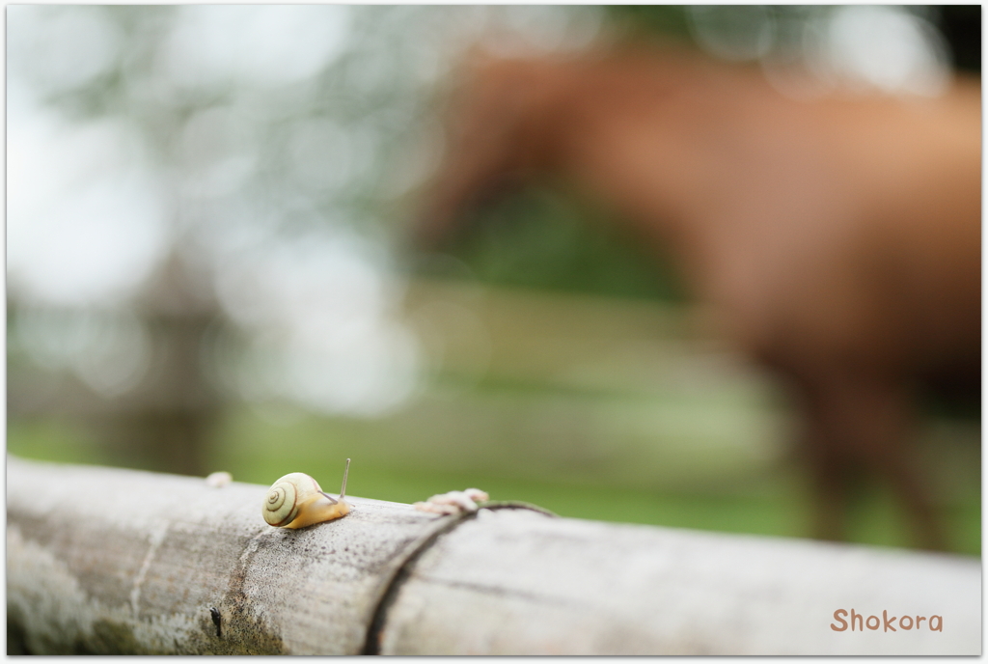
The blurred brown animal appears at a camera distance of 2.85 metres.
